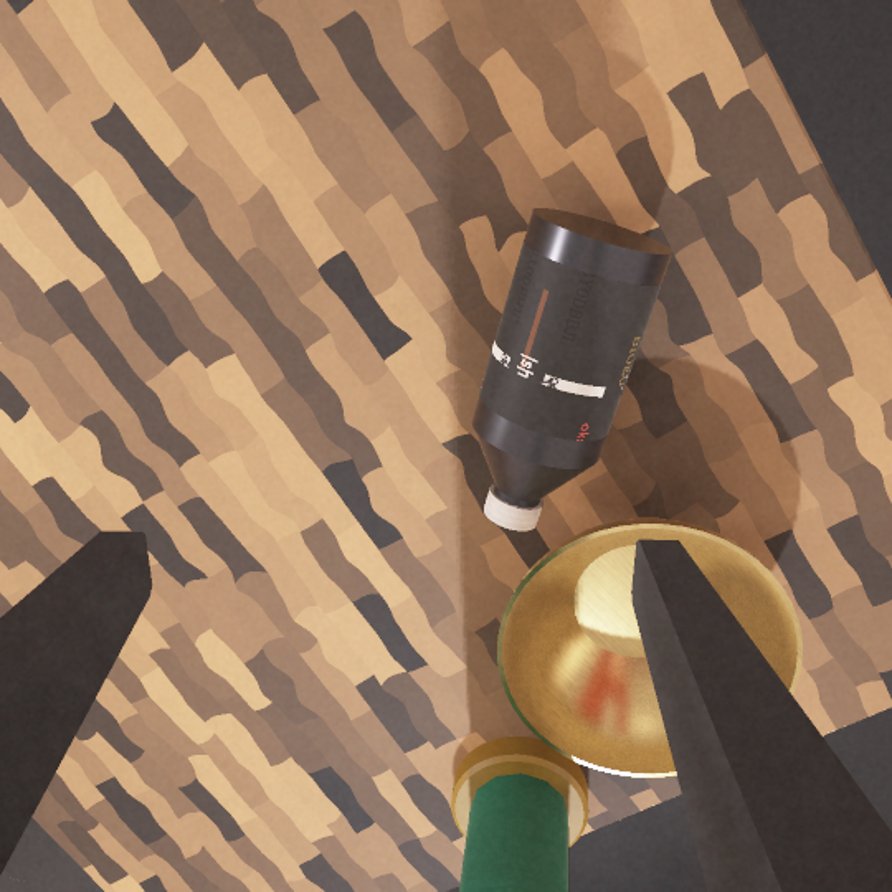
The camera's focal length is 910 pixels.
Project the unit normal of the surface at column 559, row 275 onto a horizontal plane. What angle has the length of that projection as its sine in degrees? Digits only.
26

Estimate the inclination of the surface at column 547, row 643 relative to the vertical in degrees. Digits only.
42

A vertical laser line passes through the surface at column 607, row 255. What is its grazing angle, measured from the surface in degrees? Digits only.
86

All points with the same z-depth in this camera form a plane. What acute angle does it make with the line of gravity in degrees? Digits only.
67

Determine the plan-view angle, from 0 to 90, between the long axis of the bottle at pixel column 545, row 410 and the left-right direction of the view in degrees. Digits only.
75

